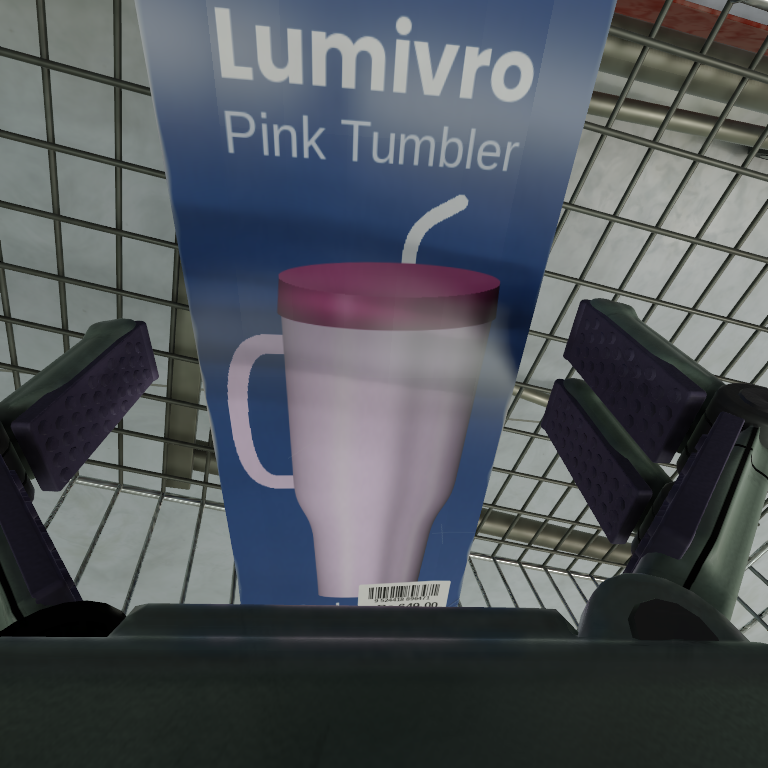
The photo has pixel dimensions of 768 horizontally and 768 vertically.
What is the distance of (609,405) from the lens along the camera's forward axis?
0.11m

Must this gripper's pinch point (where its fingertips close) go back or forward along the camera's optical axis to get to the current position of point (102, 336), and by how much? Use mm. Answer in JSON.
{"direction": "back", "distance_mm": 20}

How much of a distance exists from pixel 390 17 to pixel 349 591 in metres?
0.21

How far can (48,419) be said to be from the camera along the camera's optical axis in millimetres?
87

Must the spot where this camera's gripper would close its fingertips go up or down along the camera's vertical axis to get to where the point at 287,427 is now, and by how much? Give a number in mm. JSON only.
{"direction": "down", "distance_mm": 23}

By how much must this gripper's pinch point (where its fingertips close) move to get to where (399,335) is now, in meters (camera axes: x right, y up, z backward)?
(0.012, 0.008, -0.007)

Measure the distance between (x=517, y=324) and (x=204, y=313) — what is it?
0.314 feet

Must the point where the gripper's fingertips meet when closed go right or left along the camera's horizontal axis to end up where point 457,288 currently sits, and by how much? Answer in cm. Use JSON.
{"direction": "right", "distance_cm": 2.9}

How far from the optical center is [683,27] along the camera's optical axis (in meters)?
0.51

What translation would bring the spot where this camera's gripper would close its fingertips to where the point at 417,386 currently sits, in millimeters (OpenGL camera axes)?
(18, -9, -18)

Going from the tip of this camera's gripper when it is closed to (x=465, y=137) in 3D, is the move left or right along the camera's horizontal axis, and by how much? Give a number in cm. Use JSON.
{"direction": "right", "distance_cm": 2.7}

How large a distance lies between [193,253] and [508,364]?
10.2cm

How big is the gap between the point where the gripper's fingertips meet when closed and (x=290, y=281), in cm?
3.0

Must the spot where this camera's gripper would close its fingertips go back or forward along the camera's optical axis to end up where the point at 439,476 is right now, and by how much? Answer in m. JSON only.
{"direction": "forward", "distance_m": 0.042}

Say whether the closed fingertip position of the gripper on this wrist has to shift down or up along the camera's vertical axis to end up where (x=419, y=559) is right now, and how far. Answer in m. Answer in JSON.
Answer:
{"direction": "down", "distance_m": 0.088}

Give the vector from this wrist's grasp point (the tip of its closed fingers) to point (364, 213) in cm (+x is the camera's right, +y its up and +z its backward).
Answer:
(0.2, 3.8, 1.3)

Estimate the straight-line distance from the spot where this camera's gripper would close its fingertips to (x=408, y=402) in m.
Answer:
0.03

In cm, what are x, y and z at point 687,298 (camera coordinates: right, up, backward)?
(56.7, 16.0, -81.6)

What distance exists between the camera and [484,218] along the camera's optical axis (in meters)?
0.12

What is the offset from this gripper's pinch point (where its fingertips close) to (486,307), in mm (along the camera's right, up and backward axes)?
(39, 16, -5)
